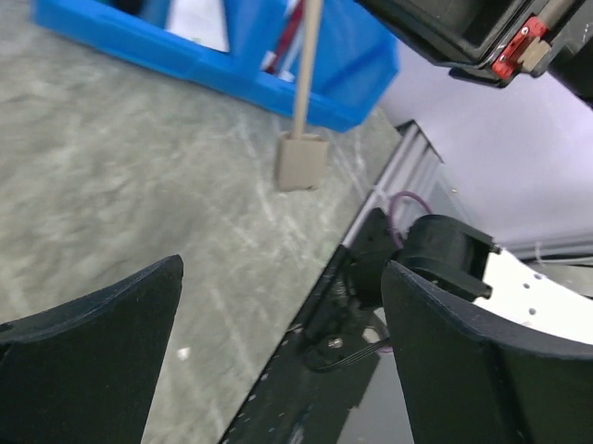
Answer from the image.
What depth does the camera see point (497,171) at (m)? about 0.568 m
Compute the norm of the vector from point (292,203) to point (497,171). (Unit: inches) about 14.5 in
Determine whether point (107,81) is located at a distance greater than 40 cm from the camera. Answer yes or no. no
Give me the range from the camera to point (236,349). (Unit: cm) about 32.7 cm
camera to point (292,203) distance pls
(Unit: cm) about 39.8 cm
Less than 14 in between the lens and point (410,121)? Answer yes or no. no
